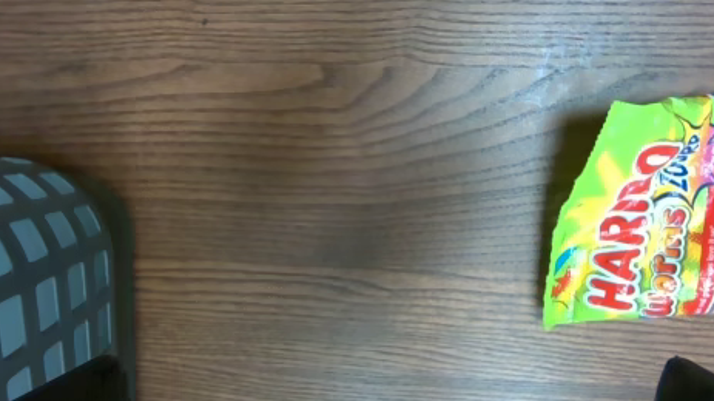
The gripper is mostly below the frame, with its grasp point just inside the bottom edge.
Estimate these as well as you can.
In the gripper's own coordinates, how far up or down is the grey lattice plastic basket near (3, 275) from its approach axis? The up/down move of the end effector in its own frame that lines it up with the grey lattice plastic basket near (3, 275) is 39 millimetres down.
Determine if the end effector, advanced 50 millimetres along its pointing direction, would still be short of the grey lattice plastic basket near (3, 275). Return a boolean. True
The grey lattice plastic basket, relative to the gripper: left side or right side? To grasp the grey lattice plastic basket, the jaws have to slide left.
